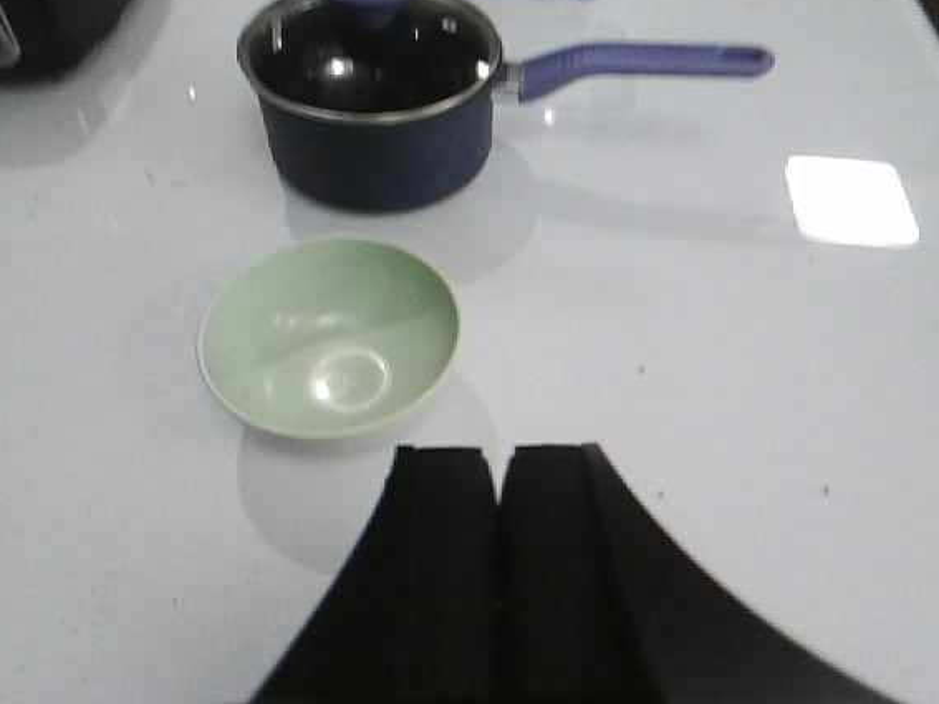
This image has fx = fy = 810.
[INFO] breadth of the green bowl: 0.136 metres
